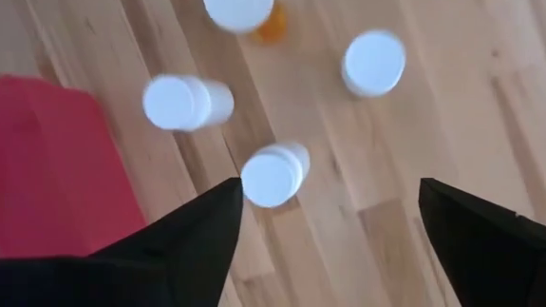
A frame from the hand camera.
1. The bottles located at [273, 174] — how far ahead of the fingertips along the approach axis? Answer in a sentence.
The remaining forward travel before the fingers are even with the bottles located at [273, 174] is 3.2 in.
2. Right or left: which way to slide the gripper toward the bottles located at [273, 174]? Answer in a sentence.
The bottles located at [273, 174] is positioned to the gripper's left.
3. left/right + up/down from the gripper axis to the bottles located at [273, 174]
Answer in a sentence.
The alignment correction needed for the bottles located at [273, 174] in the tool frame is 1.2 in left and 1.5 in down.
